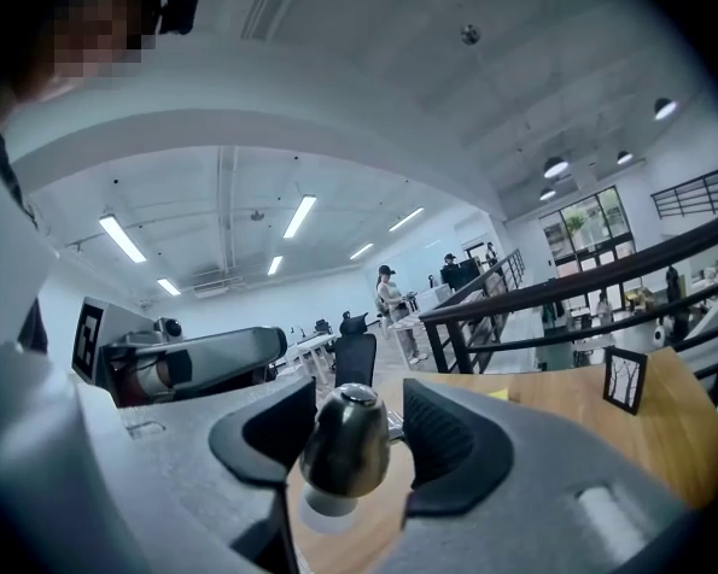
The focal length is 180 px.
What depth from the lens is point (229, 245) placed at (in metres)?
3.524

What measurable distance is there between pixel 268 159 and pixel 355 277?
4.591 meters

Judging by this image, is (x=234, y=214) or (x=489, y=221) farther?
(x=489, y=221)

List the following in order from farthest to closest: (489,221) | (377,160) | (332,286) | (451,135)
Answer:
(332,286), (489,221), (451,135), (377,160)

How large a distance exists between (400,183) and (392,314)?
10.491 ft

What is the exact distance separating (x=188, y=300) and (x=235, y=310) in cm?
138.5

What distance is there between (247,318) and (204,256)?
2.067m

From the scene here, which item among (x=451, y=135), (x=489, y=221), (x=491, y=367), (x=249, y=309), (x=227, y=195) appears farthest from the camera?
(x=249, y=309)

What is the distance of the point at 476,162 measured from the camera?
3.428 m

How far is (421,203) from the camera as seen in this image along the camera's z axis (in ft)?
16.118

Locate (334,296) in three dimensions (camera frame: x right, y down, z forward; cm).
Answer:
(-79.8, 30.1, 595.3)

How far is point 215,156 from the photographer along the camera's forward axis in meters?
1.541

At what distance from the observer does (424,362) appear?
2539mm

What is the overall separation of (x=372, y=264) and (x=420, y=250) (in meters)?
1.599

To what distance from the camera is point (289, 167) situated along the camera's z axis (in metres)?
2.429

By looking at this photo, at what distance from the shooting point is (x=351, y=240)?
559.5cm

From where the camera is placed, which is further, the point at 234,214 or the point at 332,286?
the point at 332,286

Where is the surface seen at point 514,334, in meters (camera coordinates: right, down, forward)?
(1.931, 0.594, 1.814)

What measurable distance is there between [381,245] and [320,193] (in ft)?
9.264

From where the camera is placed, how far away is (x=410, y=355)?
260.1 centimetres

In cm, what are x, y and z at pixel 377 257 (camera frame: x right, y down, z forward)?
(58.6, -95.8, 580.2)

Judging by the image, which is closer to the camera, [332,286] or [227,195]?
[227,195]

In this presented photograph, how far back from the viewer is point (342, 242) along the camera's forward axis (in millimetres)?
5562
